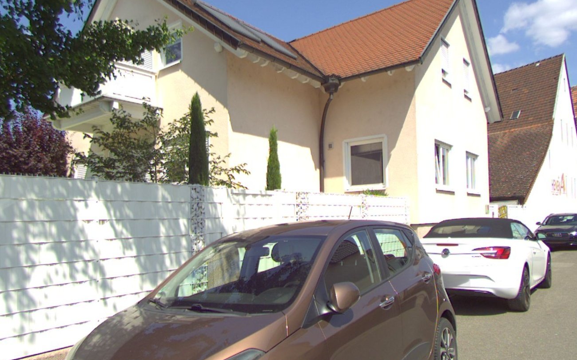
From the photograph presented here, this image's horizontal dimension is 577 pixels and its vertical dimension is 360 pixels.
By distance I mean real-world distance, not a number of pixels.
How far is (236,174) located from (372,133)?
4.25 metres

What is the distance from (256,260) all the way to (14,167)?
12.1 meters

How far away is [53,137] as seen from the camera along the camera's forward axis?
514 inches

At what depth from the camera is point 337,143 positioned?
12.9 m

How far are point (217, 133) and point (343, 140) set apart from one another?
413 centimetres

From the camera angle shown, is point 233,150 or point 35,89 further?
point 233,150

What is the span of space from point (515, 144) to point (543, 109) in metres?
3.42

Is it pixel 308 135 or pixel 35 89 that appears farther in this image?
pixel 308 135

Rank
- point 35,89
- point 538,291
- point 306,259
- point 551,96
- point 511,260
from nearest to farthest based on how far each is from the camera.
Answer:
point 306,259, point 35,89, point 511,260, point 538,291, point 551,96

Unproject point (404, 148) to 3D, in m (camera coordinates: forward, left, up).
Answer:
(11.83, -2.92, 0.75)

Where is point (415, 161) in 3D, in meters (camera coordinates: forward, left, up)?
(11.65, -3.17, 0.44)

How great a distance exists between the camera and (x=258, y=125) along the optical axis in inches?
427

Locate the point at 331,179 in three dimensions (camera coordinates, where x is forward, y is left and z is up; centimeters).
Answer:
(1299, -121, 1)

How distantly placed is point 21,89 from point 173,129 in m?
2.48

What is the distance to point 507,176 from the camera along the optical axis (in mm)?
23068

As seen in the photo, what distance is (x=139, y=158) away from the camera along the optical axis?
8.07 metres

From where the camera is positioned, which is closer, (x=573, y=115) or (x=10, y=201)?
(x=10, y=201)

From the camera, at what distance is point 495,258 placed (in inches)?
274

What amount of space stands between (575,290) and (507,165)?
54.3ft

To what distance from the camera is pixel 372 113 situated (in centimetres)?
1238

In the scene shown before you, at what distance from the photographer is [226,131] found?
32.8 feet

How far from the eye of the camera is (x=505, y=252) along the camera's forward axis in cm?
694

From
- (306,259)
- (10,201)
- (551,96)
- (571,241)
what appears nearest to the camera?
(10,201)
